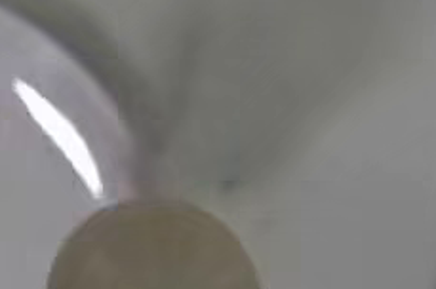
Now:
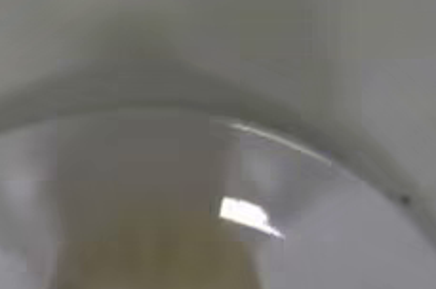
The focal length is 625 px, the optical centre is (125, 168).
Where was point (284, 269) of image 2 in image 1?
out of view
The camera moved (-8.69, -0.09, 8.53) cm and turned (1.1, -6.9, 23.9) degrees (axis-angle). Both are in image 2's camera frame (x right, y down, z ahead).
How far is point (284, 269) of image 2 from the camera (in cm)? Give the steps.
Same point in image 1: out of view, so can't triangulate
Depth by eye ≈ 27.4 cm
